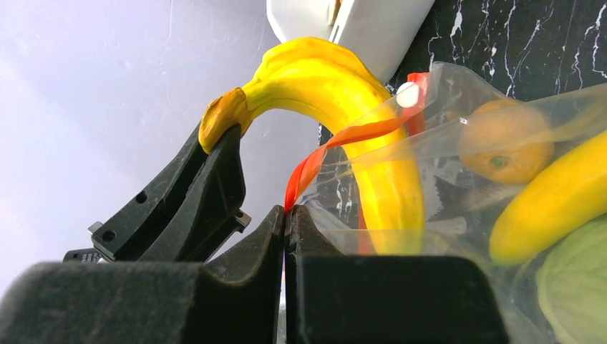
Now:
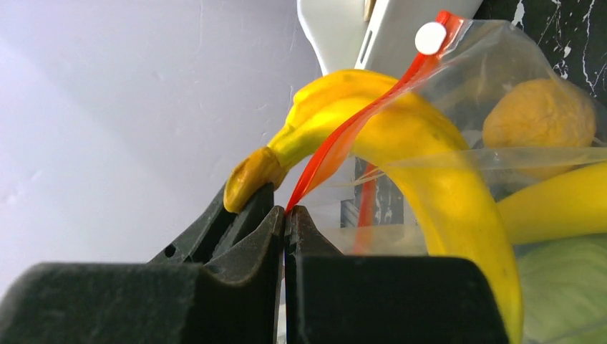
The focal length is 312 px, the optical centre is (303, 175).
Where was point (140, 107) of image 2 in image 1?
[104, 95]
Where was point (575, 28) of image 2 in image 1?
[499, 33]
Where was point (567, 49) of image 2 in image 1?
[494, 49]
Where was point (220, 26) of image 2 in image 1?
[190, 21]
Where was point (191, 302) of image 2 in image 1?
on the gripper
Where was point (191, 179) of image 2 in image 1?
[155, 171]
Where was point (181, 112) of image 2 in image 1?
[147, 102]
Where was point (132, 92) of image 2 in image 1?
[96, 79]
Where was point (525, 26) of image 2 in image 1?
[462, 31]
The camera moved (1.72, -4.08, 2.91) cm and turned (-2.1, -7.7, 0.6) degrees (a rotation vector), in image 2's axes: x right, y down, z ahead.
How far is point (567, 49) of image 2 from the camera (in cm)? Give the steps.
Match in image 1: (494, 49)
Lens distortion: small
Without the rotation = (494, 49) rotated by (2.1, 7.7, -0.6) degrees = (560, 19)
Disparity in y = 19 - 49 = -30 px
Pixels from centre = 19 - 175 = -156 px
Depth = (focal length * move down - pixels from centre * move ahead) / disparity = (312 * (-4.08) - (-156) * 2.91) / (-30) = (-1272.96 - (-453.96)) / (-30) = -819 / (-30) = 27.3 cm
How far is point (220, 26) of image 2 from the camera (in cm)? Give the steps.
Match in image 1: (190, 21)
Lens distortion: small
Without the rotation = (190, 21) rotated by (2.1, 7.7, -0.6) degrees = (232, 14)
Disparity in x = 232 - 220 = 12 px
Pixels from centre = 232 - 303 = -71 px
Depth = (focal length * move right - pixels from centre * move ahead) / disparity = (312 * 1.72 - (-71) * 2.91) / 12 = (536.64 - (-206.61)) / 12 = 743.25 / 12 = 61.9 cm
